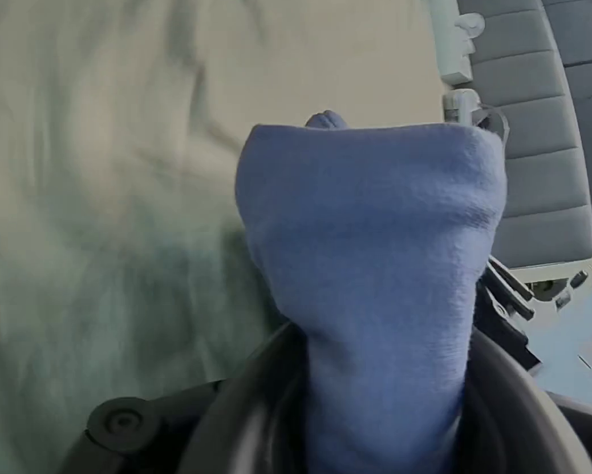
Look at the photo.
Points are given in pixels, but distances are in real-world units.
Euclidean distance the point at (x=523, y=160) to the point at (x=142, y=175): 89.4 centimeters.
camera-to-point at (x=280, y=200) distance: 7.2 centimeters.
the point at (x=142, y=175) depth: 12.5 centimeters.
